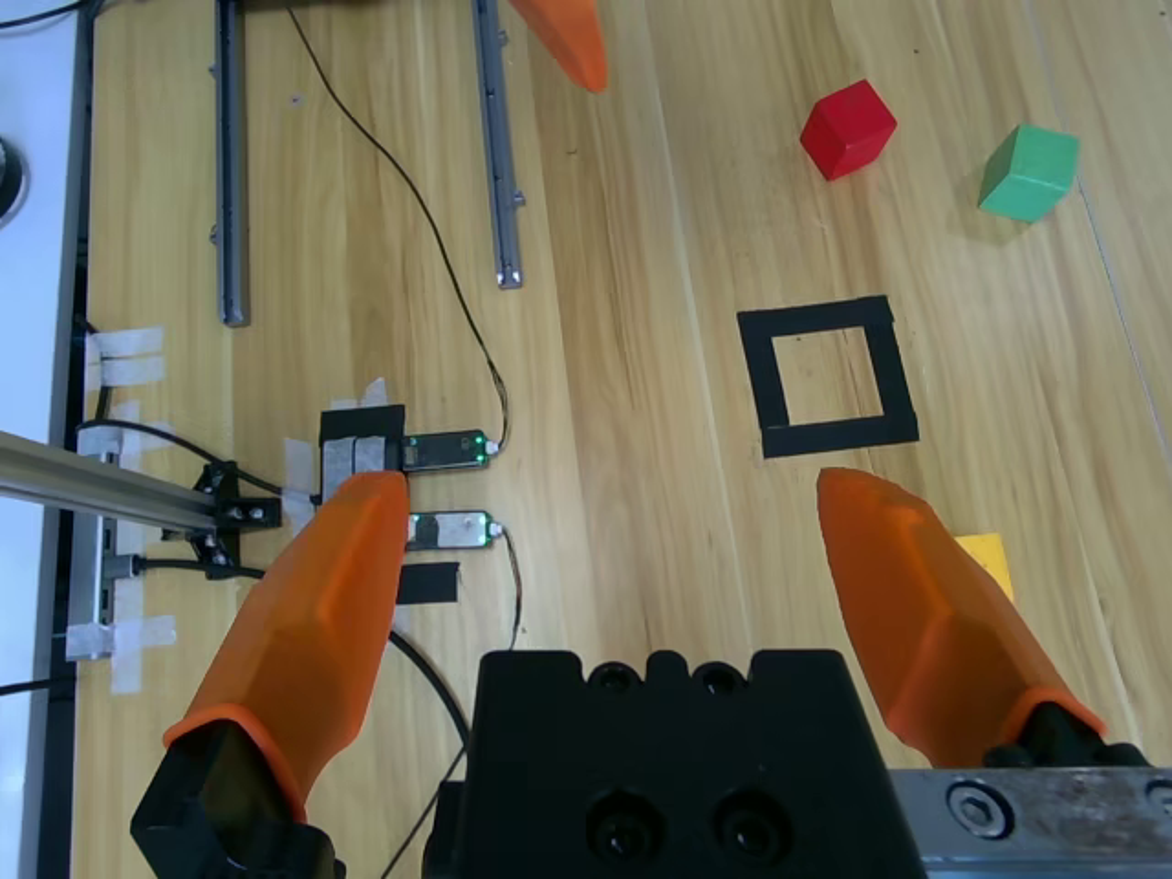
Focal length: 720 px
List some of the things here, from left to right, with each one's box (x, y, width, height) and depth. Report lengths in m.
metal rail: [0, 432, 216, 101]; 0.299 m
metal rail: [211, 0, 40, 328]; 0.491 m
metal rail: [472, 0, 54, 289]; 0.491 m
black square tape frame: [738, 297, 181, 161]; 0.465 m
red cube: [800, 81, 97, 98]; 0.465 m
yellow cube: [956, 533, 59, 68]; 0.408 m
green cube: [980, 125, 99, 98]; 0.457 m

